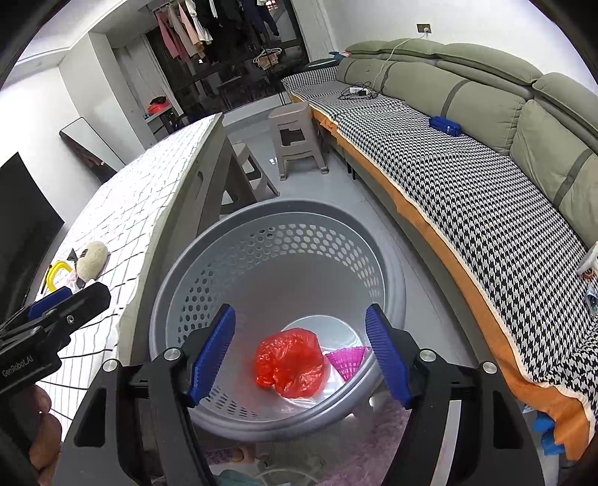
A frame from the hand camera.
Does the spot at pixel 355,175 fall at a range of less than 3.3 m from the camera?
Yes

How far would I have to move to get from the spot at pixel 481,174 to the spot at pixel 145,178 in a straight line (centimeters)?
107.1

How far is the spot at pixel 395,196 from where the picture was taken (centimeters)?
76.1

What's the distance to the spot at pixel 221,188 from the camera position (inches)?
25.7

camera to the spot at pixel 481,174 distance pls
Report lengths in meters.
0.583

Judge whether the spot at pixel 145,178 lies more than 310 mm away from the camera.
Yes

